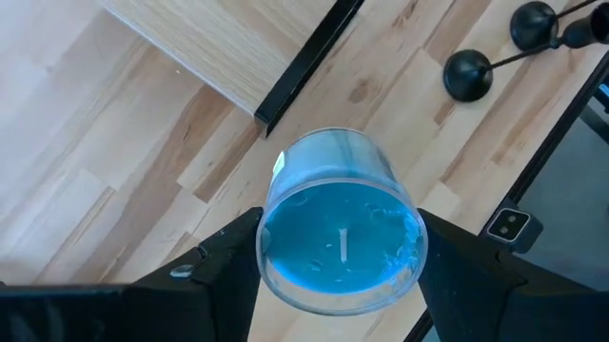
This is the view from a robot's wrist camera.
Q: What is the depth value of the blue candle near (343, 223)?
A: 9.1cm
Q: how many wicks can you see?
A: just one
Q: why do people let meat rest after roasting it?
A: resting helps the meat hold on to its juices when you cut it.
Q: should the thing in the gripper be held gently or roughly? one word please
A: gently
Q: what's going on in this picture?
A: a black gripper is holding a blue candle in a glass above a wooden surface, with some black objects around the edges.
